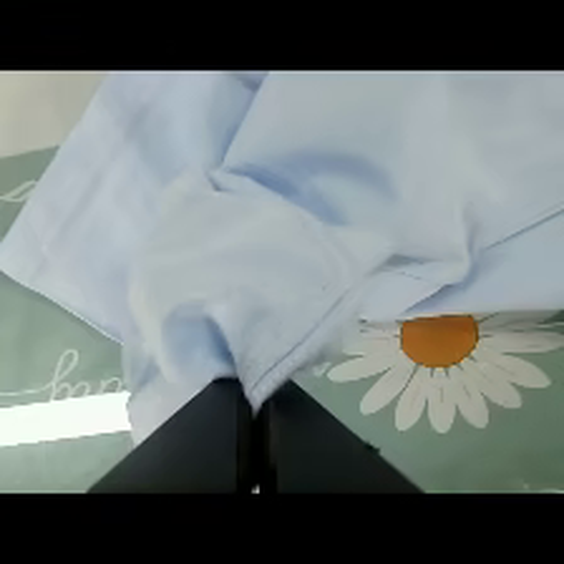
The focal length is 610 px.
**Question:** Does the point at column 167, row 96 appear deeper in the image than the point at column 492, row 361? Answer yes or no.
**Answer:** no

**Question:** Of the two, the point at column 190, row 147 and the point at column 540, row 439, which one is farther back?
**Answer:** the point at column 540, row 439

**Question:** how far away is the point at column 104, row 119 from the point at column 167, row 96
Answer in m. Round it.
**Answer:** 0.03 meters

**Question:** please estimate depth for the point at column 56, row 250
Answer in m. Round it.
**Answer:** 0.30 meters

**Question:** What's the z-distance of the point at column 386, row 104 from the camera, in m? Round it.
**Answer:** 0.25 meters

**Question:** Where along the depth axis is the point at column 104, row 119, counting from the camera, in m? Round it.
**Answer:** 0.28 meters

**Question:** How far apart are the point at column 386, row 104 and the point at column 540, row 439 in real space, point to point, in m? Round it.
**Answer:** 0.20 meters

